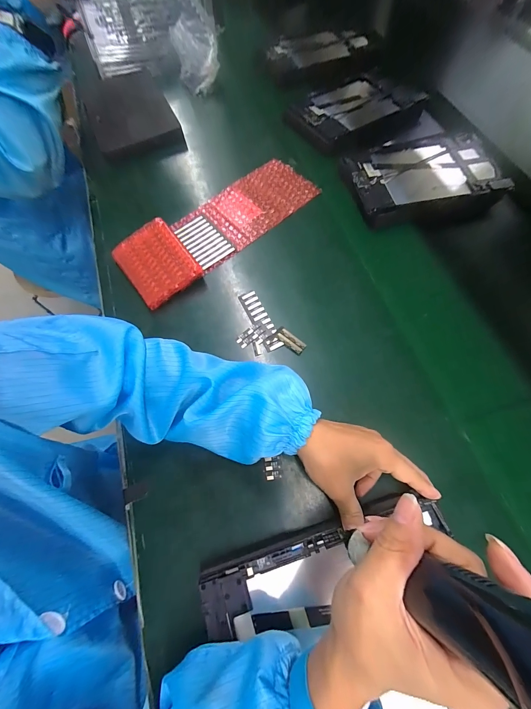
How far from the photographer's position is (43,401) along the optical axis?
21.2cm

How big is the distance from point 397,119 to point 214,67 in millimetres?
391

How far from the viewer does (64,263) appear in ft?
2.21

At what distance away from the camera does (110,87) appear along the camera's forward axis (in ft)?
2.06

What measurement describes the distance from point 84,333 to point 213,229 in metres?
0.26

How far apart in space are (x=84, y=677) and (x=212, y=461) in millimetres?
200

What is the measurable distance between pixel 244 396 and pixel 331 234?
0.35 meters

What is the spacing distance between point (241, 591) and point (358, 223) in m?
0.51

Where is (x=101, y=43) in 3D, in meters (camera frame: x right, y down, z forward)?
(-0.363, -0.682, 0.656)

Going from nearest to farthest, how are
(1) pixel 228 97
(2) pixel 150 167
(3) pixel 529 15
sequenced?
(2) pixel 150 167, (1) pixel 228 97, (3) pixel 529 15

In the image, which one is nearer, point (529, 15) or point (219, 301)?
point (219, 301)

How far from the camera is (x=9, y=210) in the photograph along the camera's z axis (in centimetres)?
58.4

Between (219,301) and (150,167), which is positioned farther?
(150,167)

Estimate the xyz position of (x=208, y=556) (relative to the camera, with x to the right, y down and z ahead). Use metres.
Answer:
(-0.060, 0.217, 0.278)

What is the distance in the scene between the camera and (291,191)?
0.48m

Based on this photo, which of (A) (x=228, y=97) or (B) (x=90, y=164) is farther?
(A) (x=228, y=97)

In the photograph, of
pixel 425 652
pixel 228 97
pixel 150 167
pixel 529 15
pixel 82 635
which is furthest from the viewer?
pixel 529 15

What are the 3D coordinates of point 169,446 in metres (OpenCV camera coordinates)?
(-0.118, 0.117, 0.330)

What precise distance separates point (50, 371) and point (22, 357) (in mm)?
21

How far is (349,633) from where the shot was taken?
0.14 m

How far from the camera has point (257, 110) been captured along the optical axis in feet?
2.09

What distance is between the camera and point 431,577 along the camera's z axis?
13.3 centimetres

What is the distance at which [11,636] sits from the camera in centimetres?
15.8
